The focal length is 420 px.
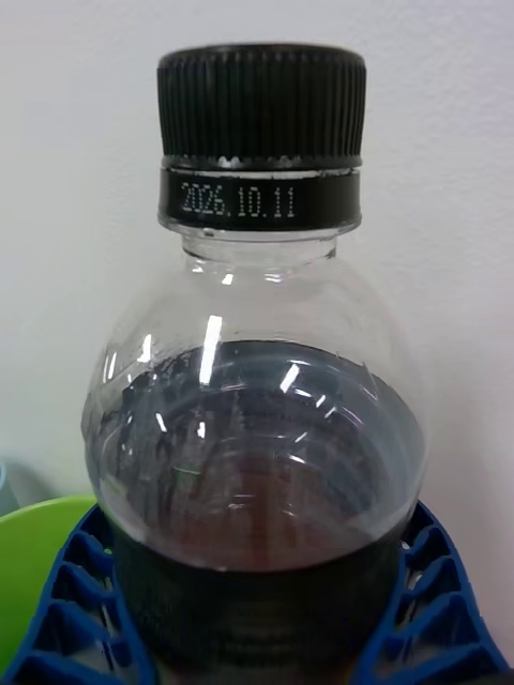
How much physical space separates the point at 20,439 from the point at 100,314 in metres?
0.19

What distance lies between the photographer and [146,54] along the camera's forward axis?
0.19 m

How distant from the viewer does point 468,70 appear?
15.1 centimetres

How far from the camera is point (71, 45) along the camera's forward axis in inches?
7.99

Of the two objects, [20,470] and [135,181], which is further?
[20,470]

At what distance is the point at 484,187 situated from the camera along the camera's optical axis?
0.16 meters

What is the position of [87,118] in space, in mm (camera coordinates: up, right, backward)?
(117, -85, -214)

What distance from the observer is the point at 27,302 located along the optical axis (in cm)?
29.6

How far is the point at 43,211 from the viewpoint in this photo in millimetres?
254

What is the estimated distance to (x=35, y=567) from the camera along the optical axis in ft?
1.01

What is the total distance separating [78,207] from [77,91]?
0.192ft

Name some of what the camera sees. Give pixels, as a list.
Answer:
- black cap [263,107]

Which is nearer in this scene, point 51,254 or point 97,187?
point 97,187

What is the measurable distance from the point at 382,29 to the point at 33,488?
0.43m

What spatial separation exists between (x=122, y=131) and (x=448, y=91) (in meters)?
0.15

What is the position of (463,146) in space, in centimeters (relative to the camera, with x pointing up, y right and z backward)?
(7.7, 8.1, -16.0)

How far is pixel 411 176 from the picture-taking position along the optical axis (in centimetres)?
17.0

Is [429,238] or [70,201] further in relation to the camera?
[70,201]
